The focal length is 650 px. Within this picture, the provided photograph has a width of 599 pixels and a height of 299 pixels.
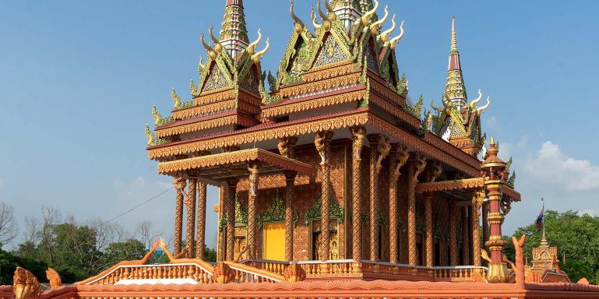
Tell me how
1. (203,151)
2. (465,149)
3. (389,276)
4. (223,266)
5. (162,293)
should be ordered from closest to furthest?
(162,293) < (223,266) < (389,276) < (203,151) < (465,149)

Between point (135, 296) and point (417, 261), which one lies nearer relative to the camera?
point (135, 296)

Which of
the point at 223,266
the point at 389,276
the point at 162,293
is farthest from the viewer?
the point at 389,276

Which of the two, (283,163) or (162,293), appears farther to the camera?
(283,163)

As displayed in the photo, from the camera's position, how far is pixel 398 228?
21176 mm

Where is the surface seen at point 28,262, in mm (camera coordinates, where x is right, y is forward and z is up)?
(-16073, 39547, -6734)

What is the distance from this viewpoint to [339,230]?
1944 centimetres

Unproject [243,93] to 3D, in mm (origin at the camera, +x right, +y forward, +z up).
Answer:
(-1942, 22768, 1964)

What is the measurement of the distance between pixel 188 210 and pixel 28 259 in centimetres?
2248

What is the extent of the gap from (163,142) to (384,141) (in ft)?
27.2

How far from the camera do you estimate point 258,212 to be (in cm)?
2172

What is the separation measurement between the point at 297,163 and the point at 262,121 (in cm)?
290

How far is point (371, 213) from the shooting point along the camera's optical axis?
18.9m

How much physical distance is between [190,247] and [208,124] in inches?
177

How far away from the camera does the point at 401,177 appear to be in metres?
21.9

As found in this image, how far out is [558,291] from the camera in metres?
9.35

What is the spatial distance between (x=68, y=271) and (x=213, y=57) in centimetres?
2534

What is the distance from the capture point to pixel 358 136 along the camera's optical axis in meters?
18.3

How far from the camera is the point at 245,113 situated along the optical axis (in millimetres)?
22651

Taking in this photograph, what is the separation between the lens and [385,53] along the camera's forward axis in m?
21.3

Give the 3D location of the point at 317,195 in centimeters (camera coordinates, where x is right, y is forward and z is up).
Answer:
(57, 2051, -144)

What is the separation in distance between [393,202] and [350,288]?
36.6 feet

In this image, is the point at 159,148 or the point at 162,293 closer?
the point at 162,293
